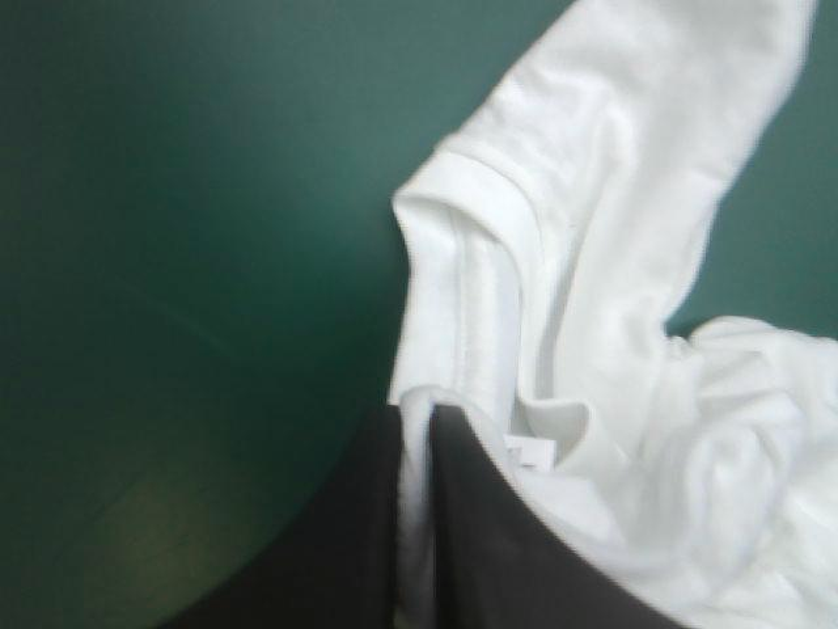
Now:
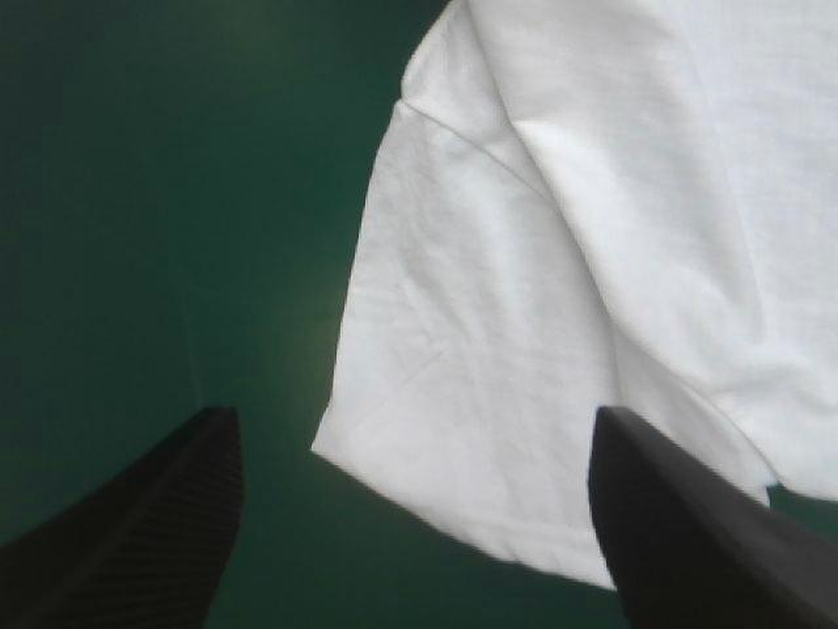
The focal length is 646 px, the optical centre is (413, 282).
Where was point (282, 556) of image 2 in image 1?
out of view
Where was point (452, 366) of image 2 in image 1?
out of view
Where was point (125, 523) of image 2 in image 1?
on the gripper
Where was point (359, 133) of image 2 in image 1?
out of view
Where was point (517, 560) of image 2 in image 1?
out of view
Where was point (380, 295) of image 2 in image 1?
out of view
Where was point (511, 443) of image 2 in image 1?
out of view
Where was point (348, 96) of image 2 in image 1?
out of view
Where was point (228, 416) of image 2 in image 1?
on the gripper
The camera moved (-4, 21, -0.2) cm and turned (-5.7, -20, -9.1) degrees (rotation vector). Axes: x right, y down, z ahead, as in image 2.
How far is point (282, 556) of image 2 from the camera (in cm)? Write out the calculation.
Match in image 1: out of view, so can't triangulate
Depth ≈ 30.3 cm
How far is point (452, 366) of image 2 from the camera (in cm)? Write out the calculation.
Match in image 1: out of view, so can't triangulate
Depth ≈ 26.6 cm
